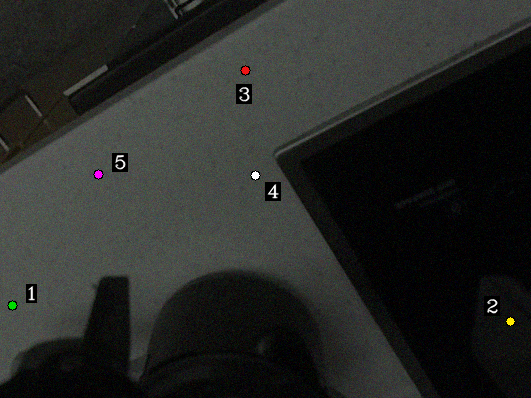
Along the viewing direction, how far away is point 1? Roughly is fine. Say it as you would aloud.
Sixteen inches.

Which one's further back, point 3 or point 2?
Point 3.

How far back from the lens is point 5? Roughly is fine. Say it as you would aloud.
Fourteen inches.

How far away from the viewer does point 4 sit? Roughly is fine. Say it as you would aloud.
Fifteen inches.

